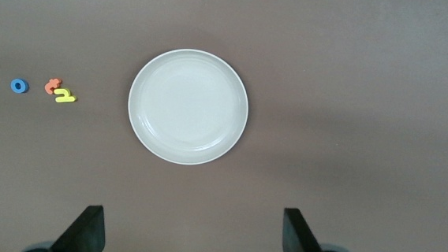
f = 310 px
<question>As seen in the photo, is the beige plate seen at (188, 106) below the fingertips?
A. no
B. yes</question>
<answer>A</answer>
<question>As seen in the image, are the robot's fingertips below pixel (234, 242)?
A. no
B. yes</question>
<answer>A</answer>
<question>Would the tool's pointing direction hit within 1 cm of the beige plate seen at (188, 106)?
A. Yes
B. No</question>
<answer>B</answer>
